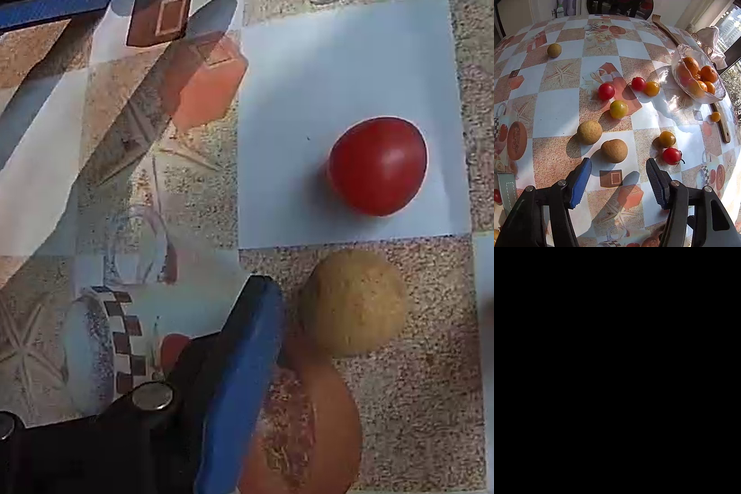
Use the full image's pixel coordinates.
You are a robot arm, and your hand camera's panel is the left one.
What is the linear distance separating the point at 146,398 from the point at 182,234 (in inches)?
3.23

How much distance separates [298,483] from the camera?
14.2 cm

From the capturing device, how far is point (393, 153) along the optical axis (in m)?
0.12

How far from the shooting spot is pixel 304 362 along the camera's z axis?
14.3cm

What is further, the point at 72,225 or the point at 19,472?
the point at 72,225

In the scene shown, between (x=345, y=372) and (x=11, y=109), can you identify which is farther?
(x=11, y=109)

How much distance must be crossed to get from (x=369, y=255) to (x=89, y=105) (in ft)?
0.38

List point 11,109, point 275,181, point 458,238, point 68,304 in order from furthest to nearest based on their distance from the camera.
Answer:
point 11,109 → point 68,304 → point 275,181 → point 458,238

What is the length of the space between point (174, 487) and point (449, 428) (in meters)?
0.08

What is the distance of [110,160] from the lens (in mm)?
178

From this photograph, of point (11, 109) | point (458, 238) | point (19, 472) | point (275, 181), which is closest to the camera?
point (19, 472)

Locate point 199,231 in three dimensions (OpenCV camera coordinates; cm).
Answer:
(-1.4, -0.4, 16.0)

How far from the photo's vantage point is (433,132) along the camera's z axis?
130mm

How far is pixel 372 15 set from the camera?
0.14m

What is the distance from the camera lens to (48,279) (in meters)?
0.19

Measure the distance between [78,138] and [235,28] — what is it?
0.223ft

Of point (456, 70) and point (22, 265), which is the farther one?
point (22, 265)

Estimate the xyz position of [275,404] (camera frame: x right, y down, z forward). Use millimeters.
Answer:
(6, 42, 146)

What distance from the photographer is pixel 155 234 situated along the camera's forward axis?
16.7 cm

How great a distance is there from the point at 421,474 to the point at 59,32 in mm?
194

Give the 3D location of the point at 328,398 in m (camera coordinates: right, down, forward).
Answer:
(0.019, 0.039, 0.139)

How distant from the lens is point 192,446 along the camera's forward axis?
7.9cm
